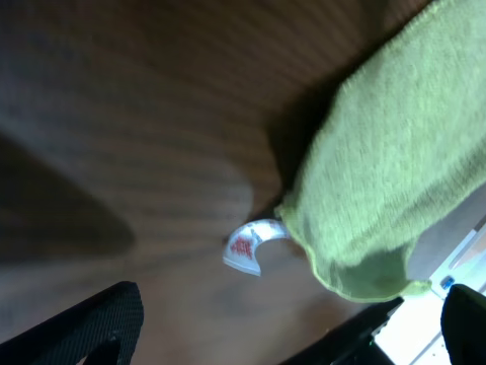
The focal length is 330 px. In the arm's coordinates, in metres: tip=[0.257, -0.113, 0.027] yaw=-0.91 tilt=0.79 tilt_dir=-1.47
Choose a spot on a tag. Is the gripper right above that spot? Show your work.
Tag: at (260, 231)
Where the gripper would land: (207, 209)
Offset right in the image ≈ 0.021 m
Offset up in the image ≈ -0.034 m
Image right, in the arm's axes = (cos(yaw), sin(yaw)) = (cos(-0.91), sin(-0.91)) = (0.614, -0.790)
Image up, in the arm's axes = (-sin(yaw), cos(yaw)) = (0.790, 0.614)
Move = offset right × image right + offset up × image up = 0.021 × (0.614, -0.790) + (-0.034) × (0.790, 0.614) = (-0.014, -0.037) m
New position = tip + move = (0.257, -0.113) + (-0.014, -0.037) = (0.243, -0.150) m
Length of the move = √((-0.014)² + (-0.037)²) = 0.040 m
Lined up (within 0.02 m)? 0.040 ≥ 0.02, so no
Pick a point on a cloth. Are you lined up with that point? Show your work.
Cloth: at (452, 99)
Where the gripper would land: (207, 209)
Offset right in the image ≈ 0.151 m
Offset up in the image ≈ -0.014 m, ignoring height (the point only appears above the landing spot because of the viewpoint)
Image right, in the arm's axes = (cos(yaw), sin(yaw)) = (cos(-0.91), sin(-0.91)) = (0.614, -0.790)
Image up, in the arm's axes = (-sin(yaw), cos(yaw)) = (0.790, 0.614)
Move = offset right × image right + offset up × image up = 0.151 × (0.614, -0.790) + (-0.014) × (0.790, 0.614) = (0.082, -0.128) m
New position = tip + move = (0.257, -0.113) + (0.082, -0.128) = (0.339, -0.241) m
Length of the move = √(0.082² + (-0.128)²) = 0.152 m
Lined up (within 0.02 m)? 0.152 ≥ 0.02, so no
